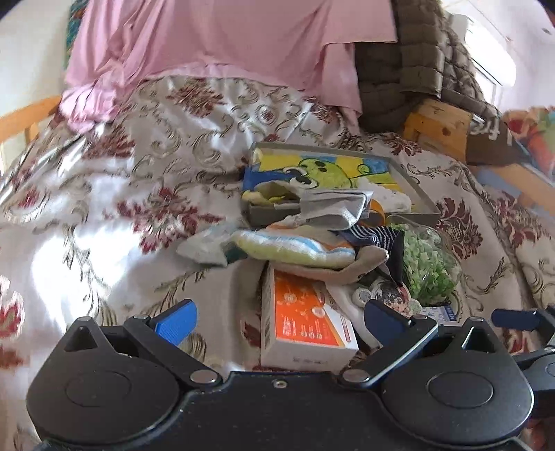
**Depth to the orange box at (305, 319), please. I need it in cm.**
approx. 21.7 centimetres

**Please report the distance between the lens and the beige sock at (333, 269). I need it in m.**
approx. 0.232 metres

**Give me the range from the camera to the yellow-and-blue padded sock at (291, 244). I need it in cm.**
approx. 23.8 centimetres

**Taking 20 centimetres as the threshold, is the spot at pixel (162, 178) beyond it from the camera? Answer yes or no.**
yes

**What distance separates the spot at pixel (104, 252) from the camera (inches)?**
approx. 8.8 inches

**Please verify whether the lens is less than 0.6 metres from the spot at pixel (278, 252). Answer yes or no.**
yes

